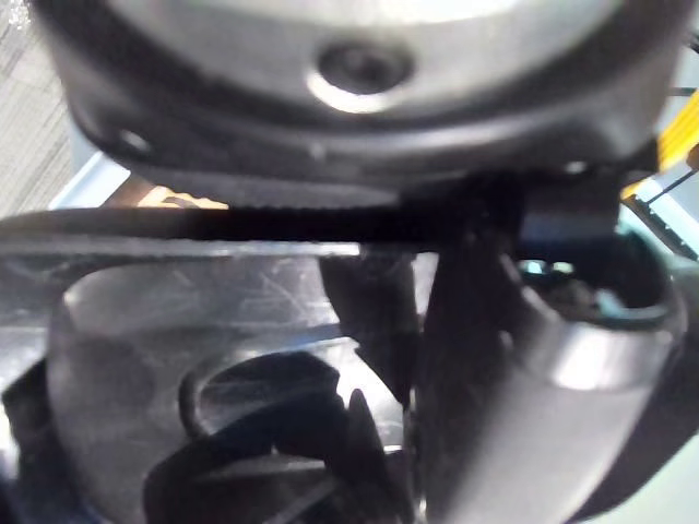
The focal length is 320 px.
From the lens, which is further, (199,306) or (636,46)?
(199,306)

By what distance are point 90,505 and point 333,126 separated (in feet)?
0.479

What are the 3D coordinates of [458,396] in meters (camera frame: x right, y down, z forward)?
(0.018, 0.022, 0.061)

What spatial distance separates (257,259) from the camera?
8.8cm

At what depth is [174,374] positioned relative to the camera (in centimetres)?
10.8

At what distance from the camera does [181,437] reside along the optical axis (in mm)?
107

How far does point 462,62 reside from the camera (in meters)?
0.044

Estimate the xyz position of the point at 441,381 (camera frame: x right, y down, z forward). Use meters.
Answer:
(0.016, 0.021, 0.066)

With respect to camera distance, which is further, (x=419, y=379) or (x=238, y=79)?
(x=419, y=379)

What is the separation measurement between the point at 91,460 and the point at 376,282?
0.353ft

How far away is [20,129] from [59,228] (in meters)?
1.029

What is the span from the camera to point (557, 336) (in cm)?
4.4

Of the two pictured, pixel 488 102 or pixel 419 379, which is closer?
pixel 488 102

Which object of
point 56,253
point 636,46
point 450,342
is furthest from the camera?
point 56,253

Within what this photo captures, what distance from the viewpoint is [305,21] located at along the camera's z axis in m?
0.043

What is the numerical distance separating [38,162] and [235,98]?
3.757 feet

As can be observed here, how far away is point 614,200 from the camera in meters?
0.049

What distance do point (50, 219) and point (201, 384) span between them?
0.061 metres

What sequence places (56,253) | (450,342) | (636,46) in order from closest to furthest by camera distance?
(636,46)
(450,342)
(56,253)

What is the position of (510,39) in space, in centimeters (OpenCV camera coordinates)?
(1.9, -3.1, 4.1)

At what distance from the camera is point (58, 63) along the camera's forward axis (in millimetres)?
51

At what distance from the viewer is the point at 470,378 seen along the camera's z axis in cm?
5.7
